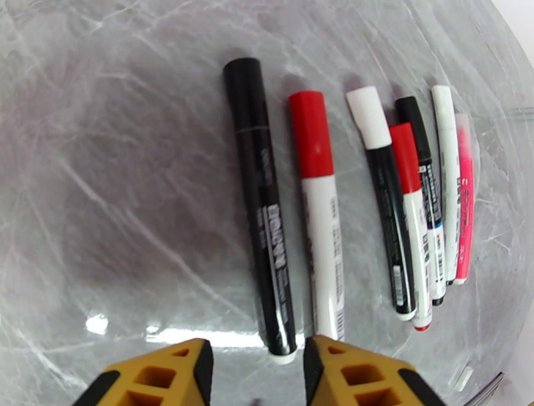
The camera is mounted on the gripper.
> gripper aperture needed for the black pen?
1.4 cm.
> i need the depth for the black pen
11.3 cm.
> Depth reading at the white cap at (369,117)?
12.7 cm.
